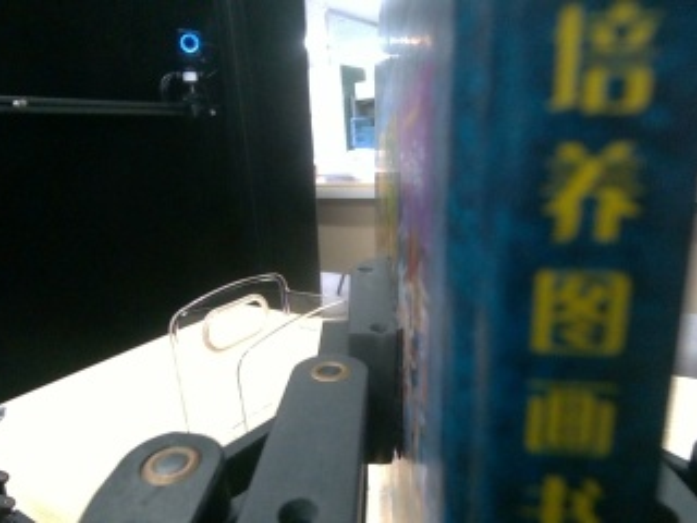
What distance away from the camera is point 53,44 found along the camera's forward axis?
131.8cm

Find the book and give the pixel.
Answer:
(558, 262)

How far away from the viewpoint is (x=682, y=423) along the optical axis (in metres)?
0.424

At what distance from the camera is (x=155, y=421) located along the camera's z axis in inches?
20.13

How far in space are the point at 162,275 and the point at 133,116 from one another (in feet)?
1.726

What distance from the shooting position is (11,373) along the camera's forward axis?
131.2 cm

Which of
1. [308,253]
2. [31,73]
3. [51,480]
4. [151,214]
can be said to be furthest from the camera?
[308,253]

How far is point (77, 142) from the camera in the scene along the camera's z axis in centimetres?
138.5

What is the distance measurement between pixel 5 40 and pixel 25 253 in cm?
54.8

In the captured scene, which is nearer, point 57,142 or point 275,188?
point 57,142

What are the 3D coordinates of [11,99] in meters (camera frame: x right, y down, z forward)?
(-0.847, -0.410, 1.216)

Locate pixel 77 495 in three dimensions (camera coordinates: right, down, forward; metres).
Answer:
(-0.231, 0.200, 0.411)

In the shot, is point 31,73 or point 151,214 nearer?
point 31,73

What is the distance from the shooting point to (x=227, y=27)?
161.0cm

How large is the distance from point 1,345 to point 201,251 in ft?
2.189

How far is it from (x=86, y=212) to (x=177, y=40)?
0.637 m

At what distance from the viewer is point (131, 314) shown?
1.579 m

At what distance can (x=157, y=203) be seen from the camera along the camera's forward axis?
160.7 centimetres
